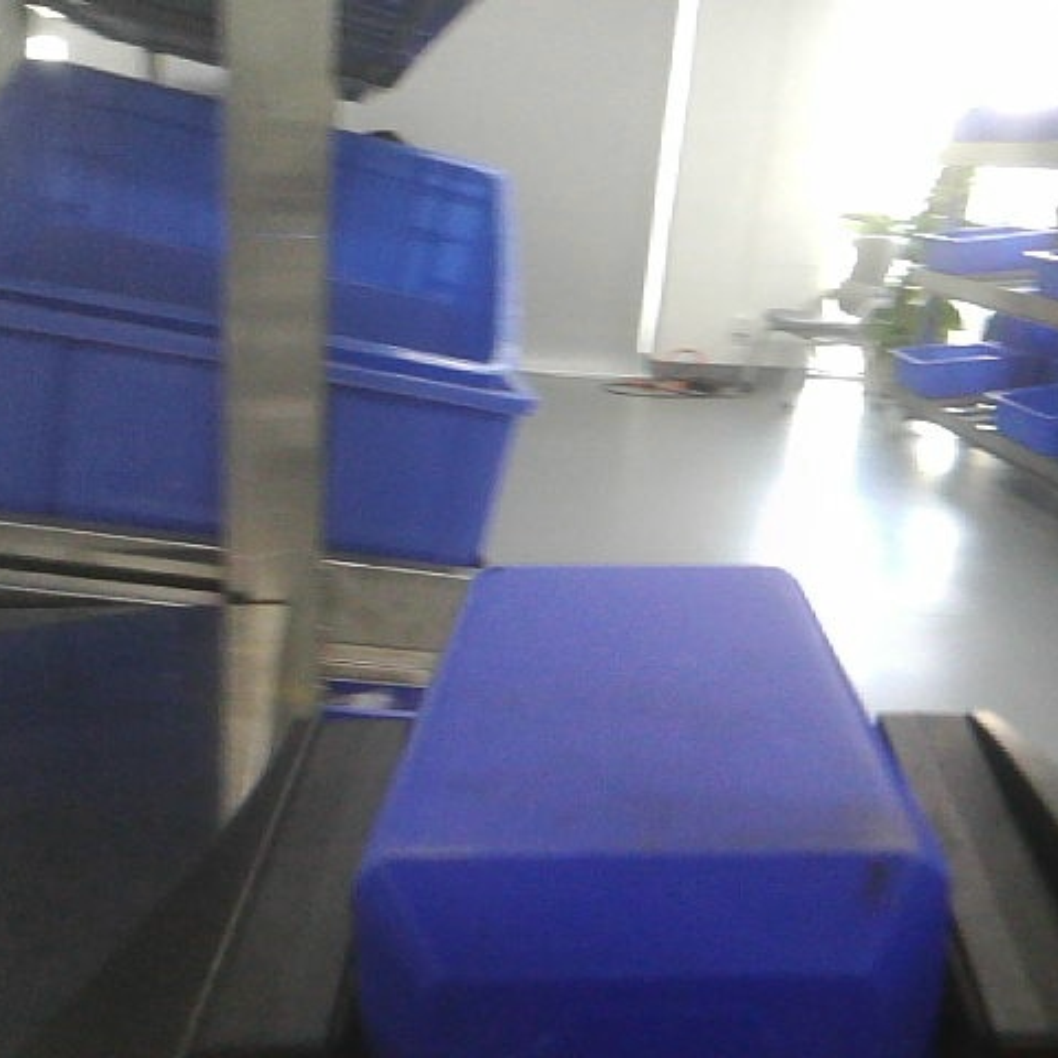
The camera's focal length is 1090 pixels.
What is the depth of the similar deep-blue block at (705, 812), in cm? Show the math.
True span: about 3.9 cm
Edges: (380, 812), (918, 812)
Apparent span = 918 - 380 = 538 px
Distance from the camera = focal length * true span / apparent span = 1090 * 3.9 / 538 = 7.9 cm
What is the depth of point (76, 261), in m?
1.004
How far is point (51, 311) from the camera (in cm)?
76.5
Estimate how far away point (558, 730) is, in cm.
9.1
